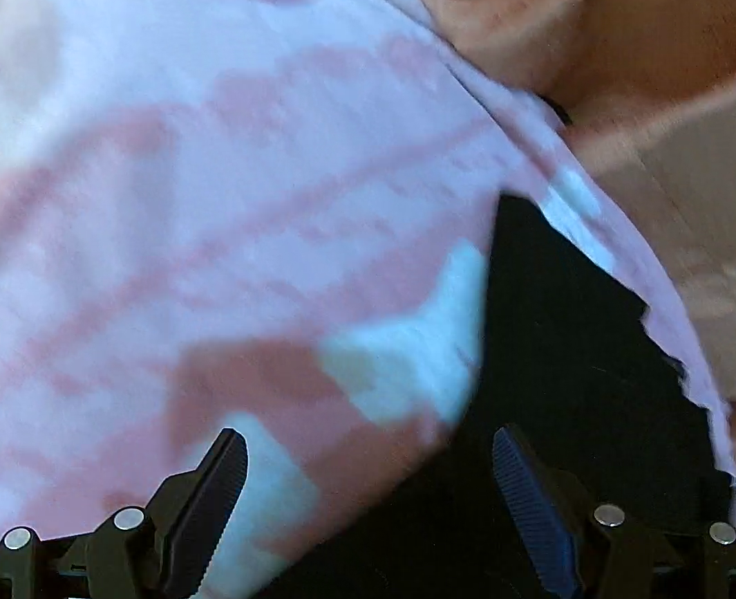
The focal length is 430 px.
Tell me how far it is between the spot at pixel <321, 573> and the spot at pixel <138, 21>. Give it in centimetres. No need to be exact. Number only.
=> 31
how far is the spot at pixel <233, 401> from the spot at pixel <206, 1> in real life
Give it in centimetres. No need to be exact. Number only.
=> 25
What is the depth value of the pink-and-white patterned garment near <126, 200>, in centimetres? No need to be exact. Number only. Don't guess: give 'n/a' if it isn't shown.
=> 16
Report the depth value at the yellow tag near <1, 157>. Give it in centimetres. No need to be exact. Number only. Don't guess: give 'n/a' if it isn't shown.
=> n/a
